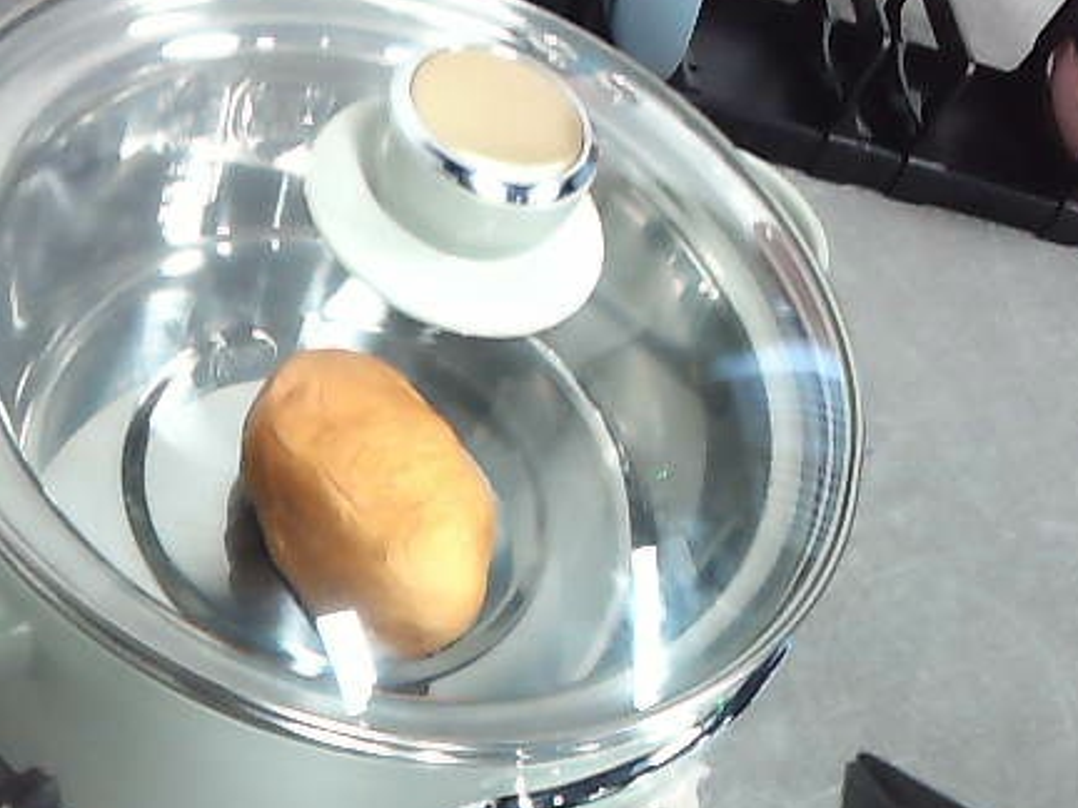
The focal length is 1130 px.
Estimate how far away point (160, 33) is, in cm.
30.7
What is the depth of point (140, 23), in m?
0.30
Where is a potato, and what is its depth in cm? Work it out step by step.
Pixel: (368, 490)
Edges: (275, 372), (460, 632)
Apparent size = sqrt((460 - 275)^2 + (632 - 372)^2) = 319 px
Actual size ≈ 8.7 cm
Depth = focal length * actual size / apparent size = 1130 * 8.7 / 319 = 30.8 cm
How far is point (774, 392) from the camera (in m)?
0.32
